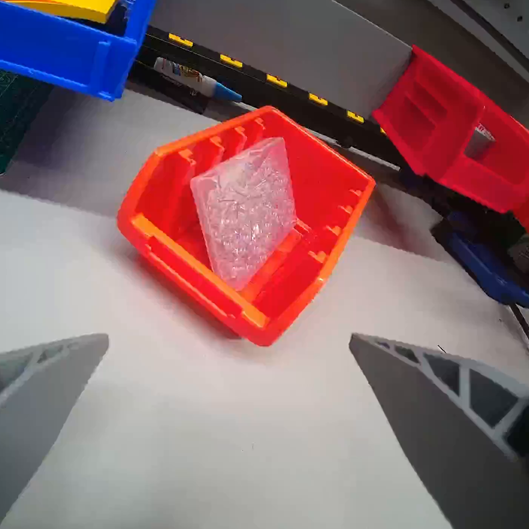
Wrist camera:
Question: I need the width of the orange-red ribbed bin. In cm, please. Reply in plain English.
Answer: 10.4 centimeters or so.

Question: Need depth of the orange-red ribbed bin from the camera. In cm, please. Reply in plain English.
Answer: Estimated at 23.0 centimeters.

